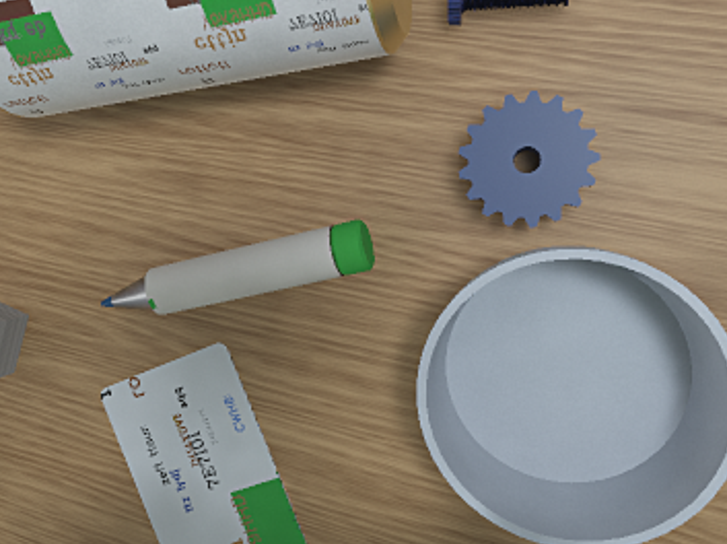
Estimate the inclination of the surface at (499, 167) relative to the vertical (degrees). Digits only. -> 90
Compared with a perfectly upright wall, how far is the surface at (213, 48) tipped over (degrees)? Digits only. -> 30
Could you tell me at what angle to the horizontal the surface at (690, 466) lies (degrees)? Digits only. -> 88
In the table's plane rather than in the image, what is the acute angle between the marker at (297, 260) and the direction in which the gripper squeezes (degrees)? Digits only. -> 13
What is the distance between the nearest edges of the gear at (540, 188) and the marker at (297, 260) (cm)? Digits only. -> 3
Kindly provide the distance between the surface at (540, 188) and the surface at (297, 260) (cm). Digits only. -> 7
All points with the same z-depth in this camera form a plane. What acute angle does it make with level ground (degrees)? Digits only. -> 13
